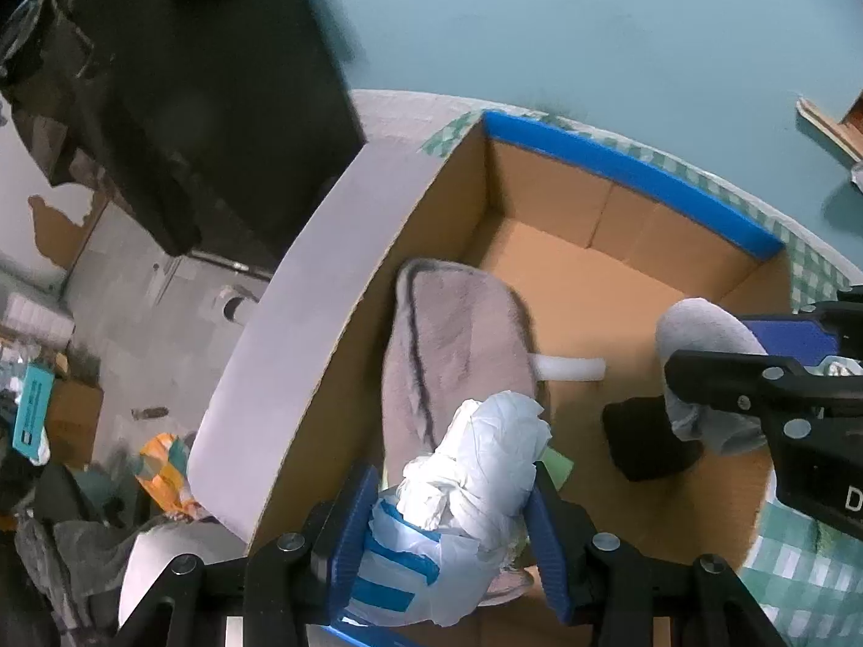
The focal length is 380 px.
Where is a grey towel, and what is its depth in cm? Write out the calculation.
Position in the image: (456, 345)
Endpoints: (383, 371), (532, 371)
Apparent size = 532 - 383 = 149 px
Physical size ≈ 9.0 cm
Depth = focal length · physical size / apparent size = 380 · 9.0 / 149 = 23.0 cm
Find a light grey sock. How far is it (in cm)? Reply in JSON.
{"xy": [694, 323], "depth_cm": 11.5}
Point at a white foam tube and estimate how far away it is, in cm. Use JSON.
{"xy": [548, 367], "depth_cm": 25.3}
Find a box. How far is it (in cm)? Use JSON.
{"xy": [599, 240], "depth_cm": 27.3}
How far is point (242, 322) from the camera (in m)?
1.094
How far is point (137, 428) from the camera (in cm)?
106.4
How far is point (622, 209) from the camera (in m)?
0.226
